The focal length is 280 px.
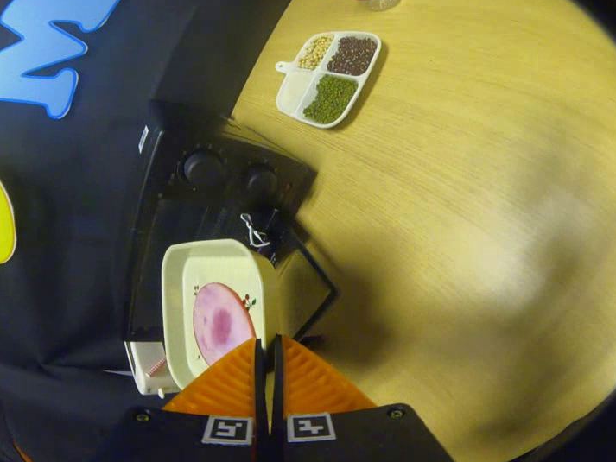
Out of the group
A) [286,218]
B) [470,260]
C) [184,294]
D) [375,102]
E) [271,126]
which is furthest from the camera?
[271,126]

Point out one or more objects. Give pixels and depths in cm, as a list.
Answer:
- black electric oven (219, 186): 25.5 cm
- shallow white dish (214, 272): 19.5 cm

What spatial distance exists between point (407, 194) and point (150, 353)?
0.526 metres

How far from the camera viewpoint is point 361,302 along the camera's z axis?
0.273 metres

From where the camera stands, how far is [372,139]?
0.896 ft

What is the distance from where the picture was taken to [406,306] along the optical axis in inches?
9.30

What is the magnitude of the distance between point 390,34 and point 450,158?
198mm

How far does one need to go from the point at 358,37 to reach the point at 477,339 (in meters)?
0.387

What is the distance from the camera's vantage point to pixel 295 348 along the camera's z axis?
0.414 ft

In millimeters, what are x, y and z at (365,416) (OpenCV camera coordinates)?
(21, 65, 67)

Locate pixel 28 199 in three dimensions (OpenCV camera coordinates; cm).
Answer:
(-56.9, -7.2, 34.7)

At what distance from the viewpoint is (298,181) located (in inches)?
12.61

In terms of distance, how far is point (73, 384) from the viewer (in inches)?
17.71

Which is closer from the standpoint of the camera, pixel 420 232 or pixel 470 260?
pixel 470 260

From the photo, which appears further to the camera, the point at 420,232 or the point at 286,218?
the point at 286,218

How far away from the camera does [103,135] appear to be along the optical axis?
1.272 feet

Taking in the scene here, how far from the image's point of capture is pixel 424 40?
0.700 ft

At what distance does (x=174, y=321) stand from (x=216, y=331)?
6.9 centimetres
